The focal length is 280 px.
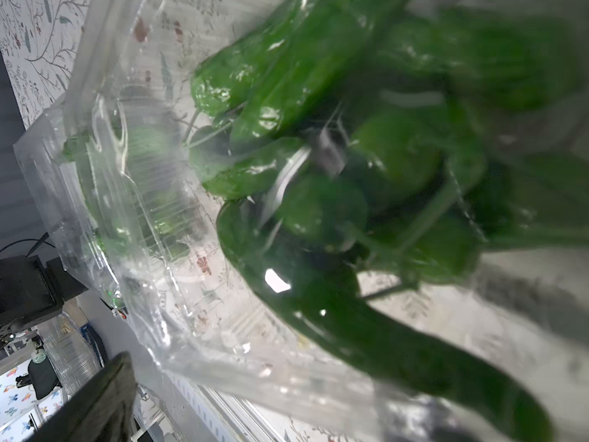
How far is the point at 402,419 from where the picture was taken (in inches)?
3.46

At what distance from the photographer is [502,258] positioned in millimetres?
106

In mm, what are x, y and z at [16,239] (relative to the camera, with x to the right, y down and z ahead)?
(-602, 38, 535)

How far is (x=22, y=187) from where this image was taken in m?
0.507

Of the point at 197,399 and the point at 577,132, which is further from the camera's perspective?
the point at 197,399

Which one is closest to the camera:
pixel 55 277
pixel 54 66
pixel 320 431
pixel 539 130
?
pixel 539 130

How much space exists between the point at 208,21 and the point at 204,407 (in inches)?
14.63

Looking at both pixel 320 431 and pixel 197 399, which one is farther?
pixel 197 399

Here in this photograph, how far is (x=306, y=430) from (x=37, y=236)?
69.5cm

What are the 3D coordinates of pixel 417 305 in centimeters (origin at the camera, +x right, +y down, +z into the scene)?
(5.1, 3.3, 13.1)

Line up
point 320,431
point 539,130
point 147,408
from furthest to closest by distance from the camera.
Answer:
point 147,408 → point 320,431 → point 539,130

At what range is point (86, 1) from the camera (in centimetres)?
19.7

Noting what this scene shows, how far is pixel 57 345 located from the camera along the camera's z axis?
626 millimetres

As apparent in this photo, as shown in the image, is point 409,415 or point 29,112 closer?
point 409,415

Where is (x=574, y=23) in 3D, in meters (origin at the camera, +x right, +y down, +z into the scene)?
(0.068, -0.046, 0.078)

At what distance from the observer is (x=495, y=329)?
11.6 centimetres

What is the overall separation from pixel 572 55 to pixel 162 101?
0.196 meters

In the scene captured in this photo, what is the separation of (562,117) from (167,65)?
7.32 inches

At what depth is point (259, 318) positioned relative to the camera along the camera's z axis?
0.206m

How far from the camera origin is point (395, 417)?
0.302 ft

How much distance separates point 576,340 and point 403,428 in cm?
6.2

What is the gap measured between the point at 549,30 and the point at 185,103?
0.165 m

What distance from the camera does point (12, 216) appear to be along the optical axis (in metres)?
0.512
